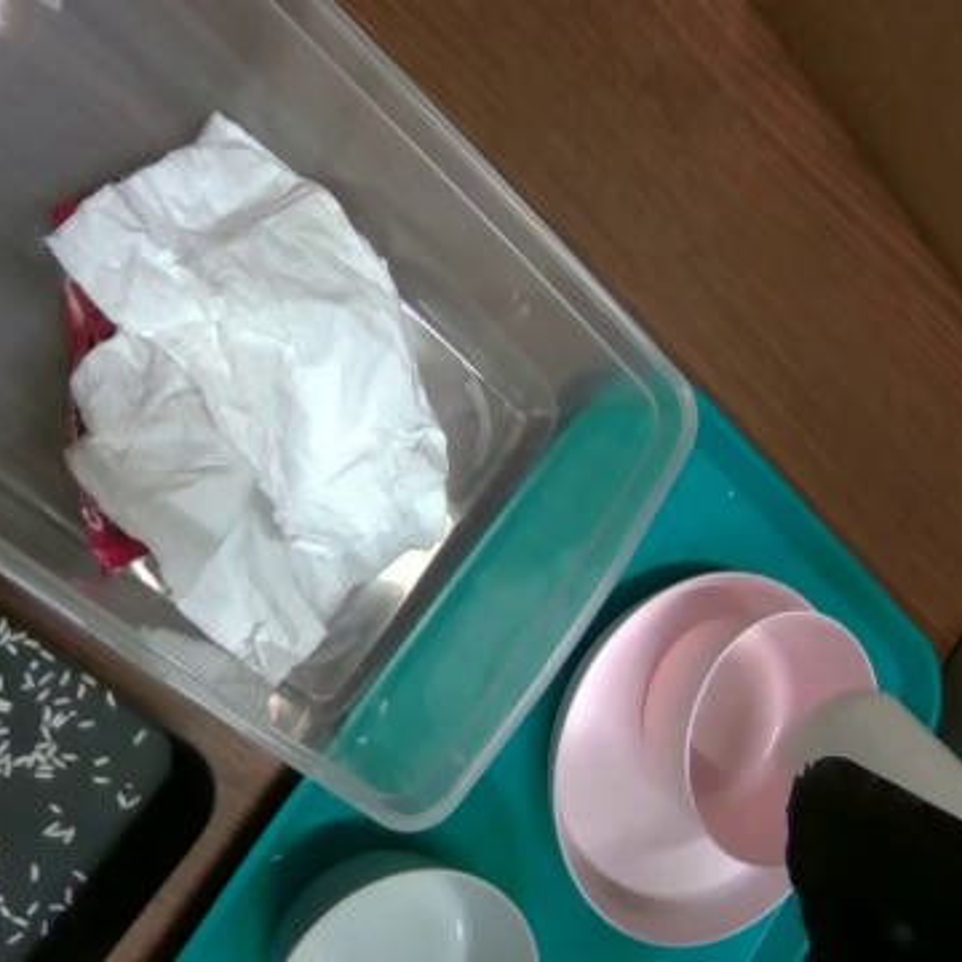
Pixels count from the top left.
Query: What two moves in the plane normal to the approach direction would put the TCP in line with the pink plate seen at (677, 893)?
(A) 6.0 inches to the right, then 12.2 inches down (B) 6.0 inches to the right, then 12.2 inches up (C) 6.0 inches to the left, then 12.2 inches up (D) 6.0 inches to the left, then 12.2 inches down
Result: A
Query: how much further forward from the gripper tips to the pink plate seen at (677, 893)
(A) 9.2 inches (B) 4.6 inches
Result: A
